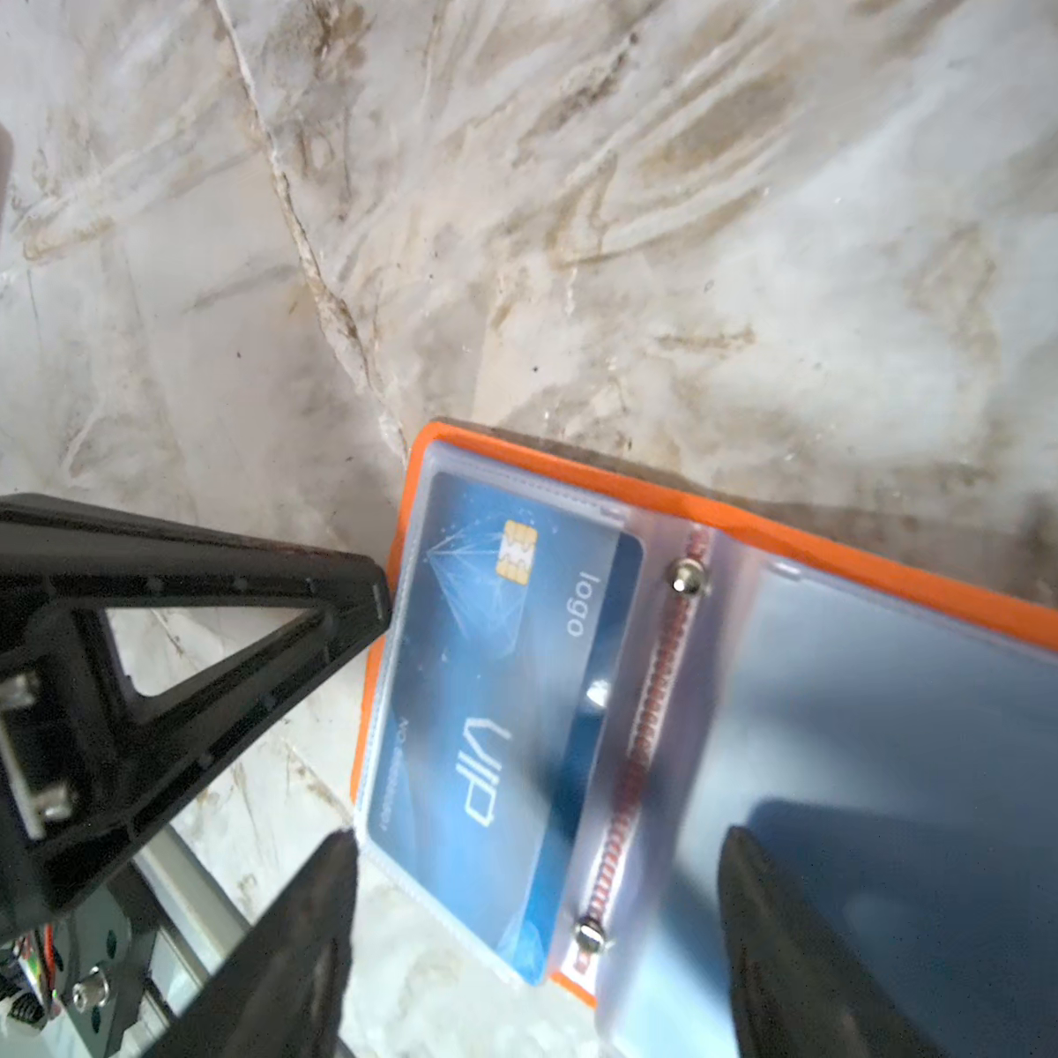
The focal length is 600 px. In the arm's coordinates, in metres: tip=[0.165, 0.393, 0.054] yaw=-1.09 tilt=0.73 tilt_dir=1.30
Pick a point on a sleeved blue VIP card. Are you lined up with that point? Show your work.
Sleeved blue VIP card: at (500, 697)
Where the gripper would land, going straight down: (591, 812)
Gap right in the image ≈ -0.020 m
Gap up in the image ≈ 0.017 m
Image right, in the arm's axes = (cos(yaw), sin(yaw)) = (cos(-1.09), sin(-1.09)) = (0.462, -0.887)
Image up, in the arm's axes = (-sin(yaw), cos(yaw)) = (0.887, 0.462)
Move = gap right × image right + gap up × image up = -0.020 × (0.462, -0.887) + 0.017 × (0.887, 0.462) = (0.006, 0.026) m
Goal = tip + move = (0.165, 0.393) + (0.006, 0.026) = (0.171, 0.419) m
Distance to move = √(0.006² + 0.026²) = 0.027 m
Lined up (within 0.02 m)? 0.027 ≥ 0.02, so no
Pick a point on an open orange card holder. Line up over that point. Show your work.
Open orange card holder: at (987, 614)
Where the gripper would land, going straight down: (591, 812)
Gap right in the image ≈ 0.060 m
Gap up in the image ≈ 0.039 m
Image right, in the arm's axes = (cos(yaw), sin(yaw)) = (cos(-1.09), sin(-1.09)) = (0.462, -0.887)
Image up, in the arm's axes = (-sin(yaw), cos(yaw)) = (0.887, 0.462)
Move = gap right × image right + gap up × image up = 0.060 × (0.462, -0.887) + 0.039 × (0.887, 0.462) = (0.062, -0.035) m
Goal = tip + move = (0.165, 0.393) + (0.062, -0.035) = (0.227, 0.358) m
Distance to move = √(0.062² + (-0.035)²) = 0.071 m
Lined up before moving (within 0.02 m)? 0.071 ≥ 0.02, so no
